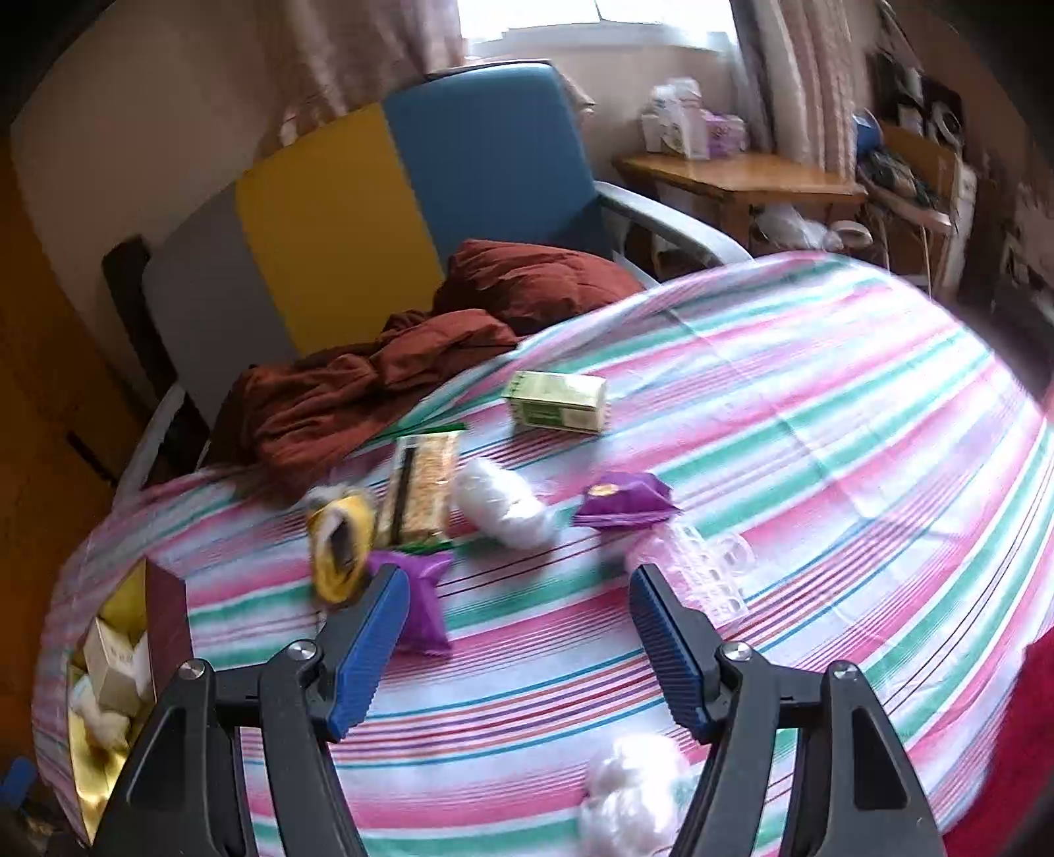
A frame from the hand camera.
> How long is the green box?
It comes to about 7.3 centimetres.
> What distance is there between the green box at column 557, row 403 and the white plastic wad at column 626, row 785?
About 23.6 centimetres apart.
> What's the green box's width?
About 4.2 centimetres, judging by the image.
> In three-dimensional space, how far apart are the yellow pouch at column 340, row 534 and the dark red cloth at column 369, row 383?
Just about 16.6 centimetres.
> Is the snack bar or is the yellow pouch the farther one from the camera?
The snack bar is the more distant one.
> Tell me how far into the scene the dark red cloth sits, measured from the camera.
I'd say 34.6 centimetres.
